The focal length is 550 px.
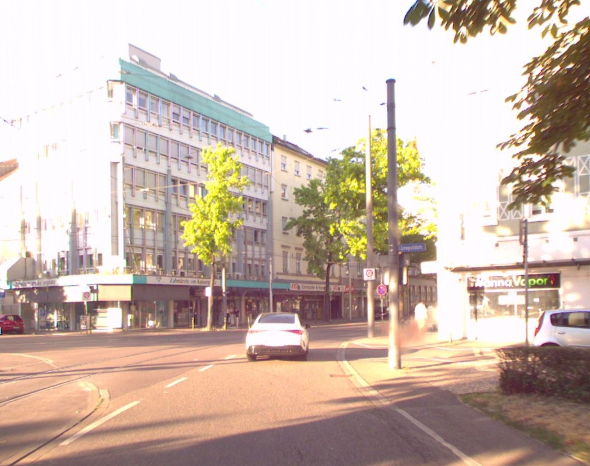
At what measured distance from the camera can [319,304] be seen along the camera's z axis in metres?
63.4

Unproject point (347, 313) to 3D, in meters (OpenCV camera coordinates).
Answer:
(6.47, 10.03, 68.15)

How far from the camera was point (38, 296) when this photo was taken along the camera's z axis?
40.2m

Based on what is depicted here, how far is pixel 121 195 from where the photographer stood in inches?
1571

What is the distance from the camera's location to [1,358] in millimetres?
16975

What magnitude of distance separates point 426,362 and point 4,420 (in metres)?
11.7

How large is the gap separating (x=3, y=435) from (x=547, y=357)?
7.99m

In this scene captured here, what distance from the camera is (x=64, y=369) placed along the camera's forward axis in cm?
1378

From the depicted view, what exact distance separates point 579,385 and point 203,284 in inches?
1444

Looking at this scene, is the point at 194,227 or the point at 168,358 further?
the point at 194,227

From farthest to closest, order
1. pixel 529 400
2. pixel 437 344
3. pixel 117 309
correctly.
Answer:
pixel 117 309 → pixel 437 344 → pixel 529 400

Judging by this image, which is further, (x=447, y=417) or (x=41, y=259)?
(x=41, y=259)

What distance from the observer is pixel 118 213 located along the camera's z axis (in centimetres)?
3996

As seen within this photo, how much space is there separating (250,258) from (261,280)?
13.2 ft

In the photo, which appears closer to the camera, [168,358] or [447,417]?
[447,417]

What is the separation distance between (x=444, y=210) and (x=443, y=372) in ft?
47.9

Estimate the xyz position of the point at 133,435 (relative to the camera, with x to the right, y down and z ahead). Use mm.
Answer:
(-1975, 2444, 6367)

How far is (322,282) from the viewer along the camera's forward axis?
208 feet

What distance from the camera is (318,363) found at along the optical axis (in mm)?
15464

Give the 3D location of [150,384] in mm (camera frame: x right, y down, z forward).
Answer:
(-3016, 3113, 10971)

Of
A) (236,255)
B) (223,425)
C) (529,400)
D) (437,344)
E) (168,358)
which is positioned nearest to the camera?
(223,425)

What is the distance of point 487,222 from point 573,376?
17484mm

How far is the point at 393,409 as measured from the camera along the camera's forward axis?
8.14 meters
